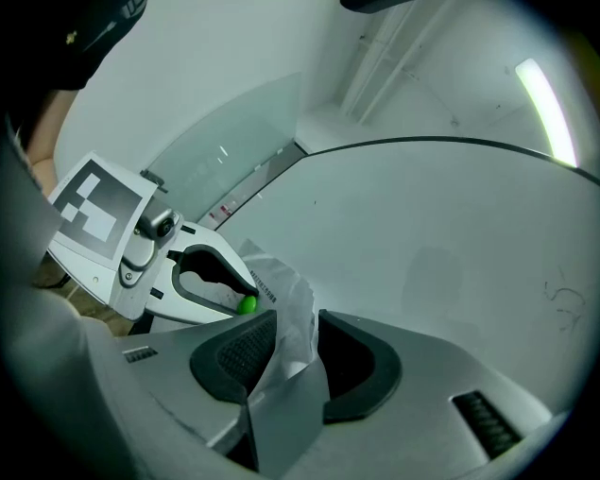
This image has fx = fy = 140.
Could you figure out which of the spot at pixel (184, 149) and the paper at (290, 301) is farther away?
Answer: The spot at pixel (184, 149) is deeper.
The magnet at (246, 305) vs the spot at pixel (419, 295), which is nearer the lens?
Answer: The spot at pixel (419, 295) is nearer the lens.
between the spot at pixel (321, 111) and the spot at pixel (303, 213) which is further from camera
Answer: My answer is the spot at pixel (321, 111).
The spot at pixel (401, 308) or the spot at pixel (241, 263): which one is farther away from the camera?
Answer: The spot at pixel (241, 263) is the farther one.
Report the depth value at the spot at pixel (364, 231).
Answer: The depth is 14.5 centimetres.
